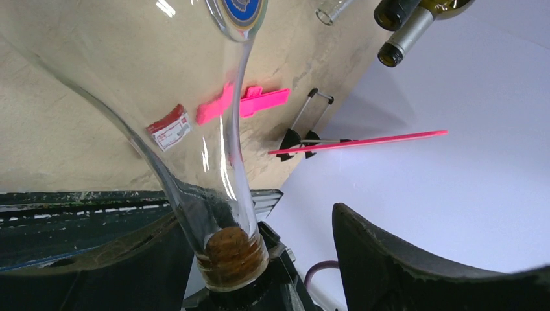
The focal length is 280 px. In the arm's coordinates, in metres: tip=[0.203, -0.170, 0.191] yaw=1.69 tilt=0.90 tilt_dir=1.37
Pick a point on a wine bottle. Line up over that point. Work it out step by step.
Wine bottle: at (397, 50)
Going straight down, the gripper lands at: (79, 51)
Offset right in the picture ≈ 0.257 m
Offset up in the picture ≈ -0.078 m
Picture right, in the arm's axes = (cos(yaw), sin(yaw)) = (cos(1.69), sin(1.69)) = (-0.119, 0.993)
Picture up, in the arm's axes = (-sin(yaw), cos(yaw)) = (-0.993, -0.119)
Move = offset right × picture right + offset up × picture up = 0.257 × (-0.119, 0.993) + (-0.078) × (-0.993, -0.119) = (0.047, 0.264) m
New position = tip + move = (0.203, -0.170) + (0.047, 0.264) = (0.250, 0.094) m
Length of the move = √(0.047² + 0.264²) = 0.268 m
Lined up to begin with (within 0.02 m)? 0.268 ≥ 0.02, so no
